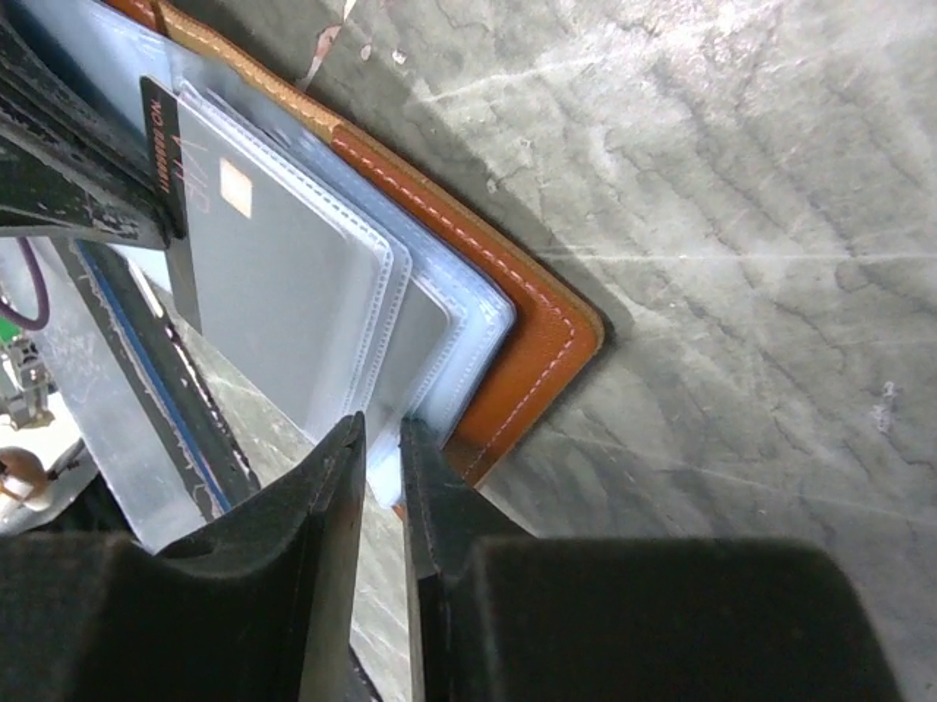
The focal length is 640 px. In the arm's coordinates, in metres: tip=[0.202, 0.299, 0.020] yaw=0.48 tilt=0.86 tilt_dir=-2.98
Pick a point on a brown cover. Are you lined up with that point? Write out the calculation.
Brown cover: at (552, 344)
Going straight down, the gripper lands at: (417, 406)
Error right in the image: about 0.038 m
Error up in the image: about 0.040 m
Image right, in the arm's axes = (cos(yaw), sin(yaw)) = (cos(0.48), sin(0.48)) = (0.887, 0.462)
Image up, in the arm's axes = (-sin(yaw), cos(yaw)) = (-0.462, 0.887)
Move = error right * image right + error up * image up = 0.038 * (0.887, 0.462) + 0.040 * (-0.462, 0.887) = (0.015, 0.053) m
Target = tip + move = (0.202, 0.299) + (0.015, 0.053) = (0.217, 0.352) m
Length of the move = sqrt(0.015^2 + 0.053^2) = 0.055 m
Lined up (within 0.02 m)? 0.055 >= 0.02, so no
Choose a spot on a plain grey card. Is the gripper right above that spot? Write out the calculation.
Plain grey card: at (289, 277)
Going straight down, the gripper lands at: (417, 406)
Error right in the image: about -0.020 m
Error up in the image: about 0.034 m
Image right, in the arm's axes = (cos(yaw), sin(yaw)) = (cos(0.48), sin(0.48)) = (0.887, 0.462)
Image up, in the arm's axes = (-sin(yaw), cos(yaw)) = (-0.462, 0.887)
Move = error right * image right + error up * image up = -0.020 * (0.887, 0.462) + 0.034 * (-0.462, 0.887) = (-0.033, 0.021) m
Target = tip + move = (0.202, 0.299) + (-0.033, 0.021) = (0.169, 0.320) m
Length of the move = sqrt((-0.033)^2 + 0.021^2) = 0.039 m
Lined up (within 0.02 m)? 0.039 >= 0.02, so no
